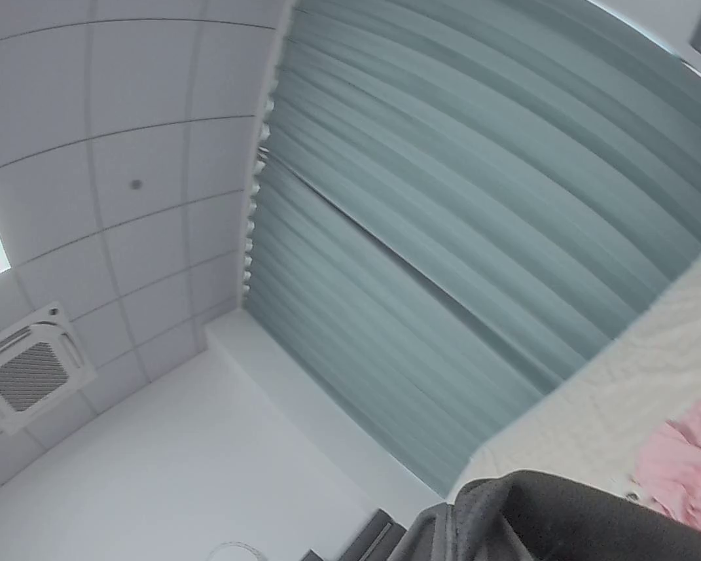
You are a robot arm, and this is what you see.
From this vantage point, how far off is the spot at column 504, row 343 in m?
approx. 1.73 m
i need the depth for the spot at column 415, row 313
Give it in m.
approx. 2.11 m
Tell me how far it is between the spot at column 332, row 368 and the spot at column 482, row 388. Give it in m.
approx. 1.44 m
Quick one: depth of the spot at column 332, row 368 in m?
approx. 2.98 m
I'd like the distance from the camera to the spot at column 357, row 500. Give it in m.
approx. 2.68 m
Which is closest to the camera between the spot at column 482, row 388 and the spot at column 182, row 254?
the spot at column 482, row 388
